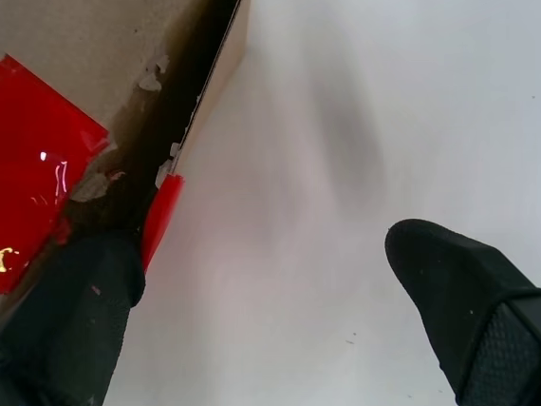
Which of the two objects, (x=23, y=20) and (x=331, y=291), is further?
(x=331, y=291)

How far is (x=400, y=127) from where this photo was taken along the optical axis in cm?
14.2

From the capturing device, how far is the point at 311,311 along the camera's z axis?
0.449ft

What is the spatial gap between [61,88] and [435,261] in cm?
8.6

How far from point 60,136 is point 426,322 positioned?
0.089 m

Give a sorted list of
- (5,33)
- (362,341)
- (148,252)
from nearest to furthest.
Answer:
1. (5,33)
2. (148,252)
3. (362,341)

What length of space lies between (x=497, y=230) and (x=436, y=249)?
2.66 inches

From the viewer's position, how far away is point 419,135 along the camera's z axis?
0.461 feet

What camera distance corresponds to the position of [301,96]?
0.472ft

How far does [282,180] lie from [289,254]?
2.8 centimetres

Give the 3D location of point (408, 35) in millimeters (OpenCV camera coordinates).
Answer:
(53, -64, 144)

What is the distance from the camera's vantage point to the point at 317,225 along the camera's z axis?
0.460 ft

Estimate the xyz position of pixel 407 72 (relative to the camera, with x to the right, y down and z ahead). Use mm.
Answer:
(52, -50, 143)

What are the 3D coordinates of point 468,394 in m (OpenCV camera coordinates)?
(0.037, 0.036, 0.071)

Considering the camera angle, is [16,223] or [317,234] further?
[317,234]

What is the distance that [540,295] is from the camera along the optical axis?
64mm

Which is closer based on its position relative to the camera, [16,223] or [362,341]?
[16,223]

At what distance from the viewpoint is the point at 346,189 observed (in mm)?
141

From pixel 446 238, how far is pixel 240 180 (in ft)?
0.264

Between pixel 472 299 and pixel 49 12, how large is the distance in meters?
0.097

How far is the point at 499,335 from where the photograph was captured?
6.3 centimetres

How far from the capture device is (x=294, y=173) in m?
0.143

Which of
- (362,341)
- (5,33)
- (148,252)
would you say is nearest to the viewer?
(5,33)
